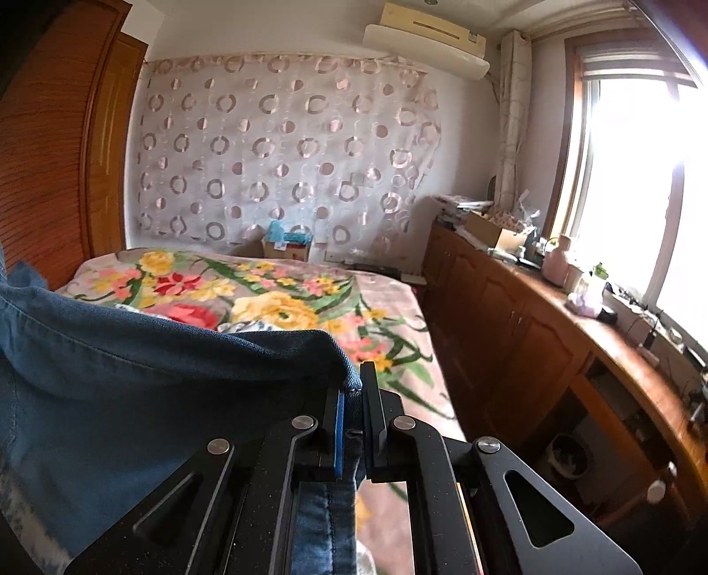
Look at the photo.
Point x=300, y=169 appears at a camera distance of 1.67 m.
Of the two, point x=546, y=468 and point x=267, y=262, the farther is point x=267, y=262.
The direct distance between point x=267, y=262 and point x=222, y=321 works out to 0.52 m.
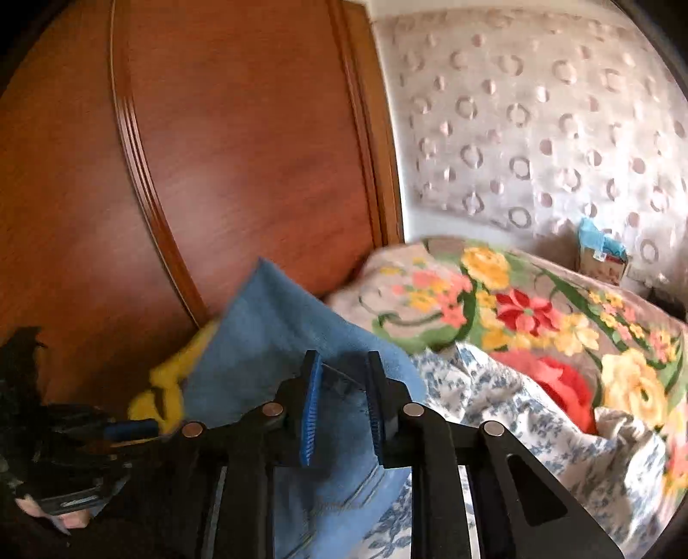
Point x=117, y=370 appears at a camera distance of 0.41 m.
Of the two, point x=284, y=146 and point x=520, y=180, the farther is point x=520, y=180.
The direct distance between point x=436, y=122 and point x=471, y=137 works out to 0.23 m.
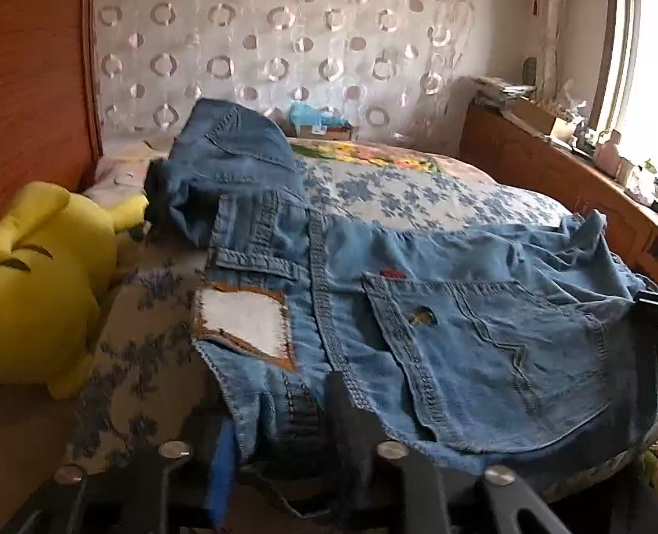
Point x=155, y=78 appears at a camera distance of 1.59 m.
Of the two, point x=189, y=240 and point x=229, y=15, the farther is point x=229, y=15.
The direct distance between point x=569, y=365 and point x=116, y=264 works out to 0.60 m.
